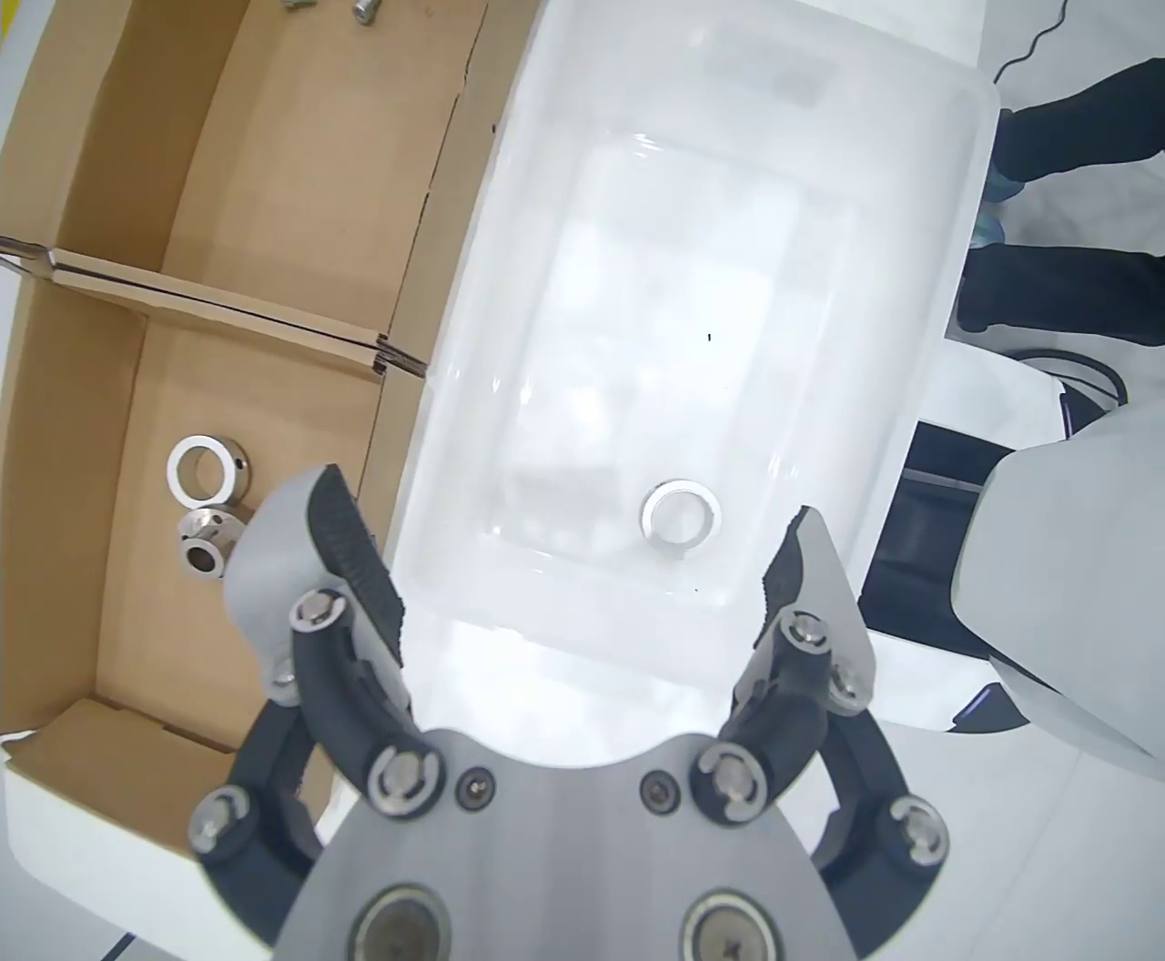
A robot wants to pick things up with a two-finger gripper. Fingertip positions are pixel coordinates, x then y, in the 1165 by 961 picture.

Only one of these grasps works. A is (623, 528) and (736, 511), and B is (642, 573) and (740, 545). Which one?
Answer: A

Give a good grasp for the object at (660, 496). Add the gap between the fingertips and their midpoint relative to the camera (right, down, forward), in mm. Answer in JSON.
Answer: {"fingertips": [[629, 531], [727, 501]], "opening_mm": 65, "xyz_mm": [71, 19, 276]}

